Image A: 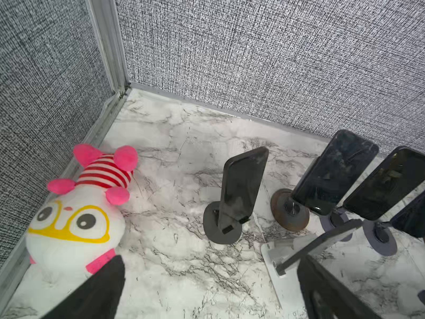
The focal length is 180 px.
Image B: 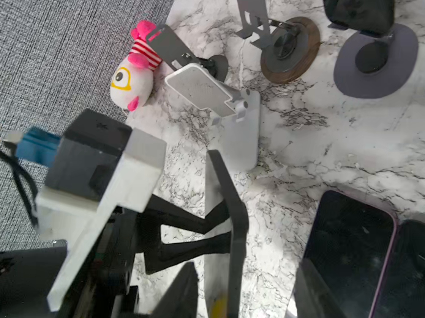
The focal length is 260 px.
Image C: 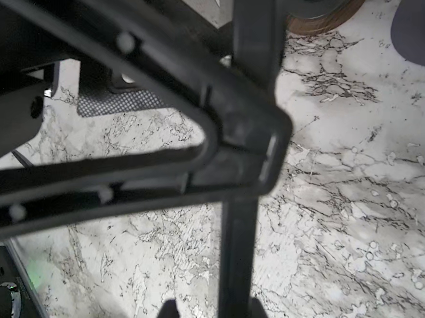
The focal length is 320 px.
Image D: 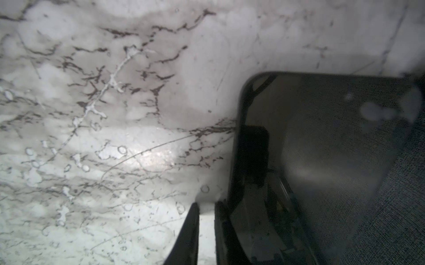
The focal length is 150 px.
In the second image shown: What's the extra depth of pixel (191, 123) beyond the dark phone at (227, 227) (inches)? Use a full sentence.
The additional distance from the camera to pixel (191, 123), beyond the dark phone at (227, 227), is 12.6 inches.
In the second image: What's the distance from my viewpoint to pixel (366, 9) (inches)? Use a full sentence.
Pixel (366, 9) has a depth from the camera of 7.2 inches.
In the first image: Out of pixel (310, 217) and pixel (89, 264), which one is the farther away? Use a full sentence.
Of pixel (310, 217) and pixel (89, 264), the camera is farther from pixel (310, 217).
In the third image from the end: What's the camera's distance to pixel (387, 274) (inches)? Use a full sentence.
Pixel (387, 274) is at a depth of 8.0 inches.
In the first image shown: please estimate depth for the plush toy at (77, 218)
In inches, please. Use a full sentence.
The depth of the plush toy at (77, 218) is 9.5 inches.
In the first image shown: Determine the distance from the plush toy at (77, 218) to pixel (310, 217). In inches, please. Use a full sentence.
Between the plush toy at (77, 218) and pixel (310, 217), the distance is 17.9 inches.
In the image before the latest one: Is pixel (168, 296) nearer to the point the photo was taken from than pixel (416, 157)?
no
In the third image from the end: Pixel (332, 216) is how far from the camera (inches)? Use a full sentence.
Pixel (332, 216) appears at a camera distance of 9.6 inches.
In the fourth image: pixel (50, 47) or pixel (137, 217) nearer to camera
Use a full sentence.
Of pixel (50, 47) and pixel (137, 217), nearest the camera position is pixel (50, 47).
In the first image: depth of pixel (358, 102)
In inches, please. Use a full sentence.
From the lens, pixel (358, 102) is about 19.9 inches away.
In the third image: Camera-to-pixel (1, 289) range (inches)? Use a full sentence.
The depth at pixel (1, 289) is 17.4 inches.
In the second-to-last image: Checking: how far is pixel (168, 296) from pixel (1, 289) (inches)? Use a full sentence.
Going straight from pixel (168, 296) to pixel (1, 289) covers 10.5 inches.
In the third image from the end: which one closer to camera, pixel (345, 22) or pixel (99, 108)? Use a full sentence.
Depth-wise, of pixel (345, 22) and pixel (99, 108), the nearer is pixel (345, 22).
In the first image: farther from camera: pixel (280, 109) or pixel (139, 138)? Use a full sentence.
Looking at pixel (280, 109) and pixel (139, 138), the one further back is pixel (280, 109).
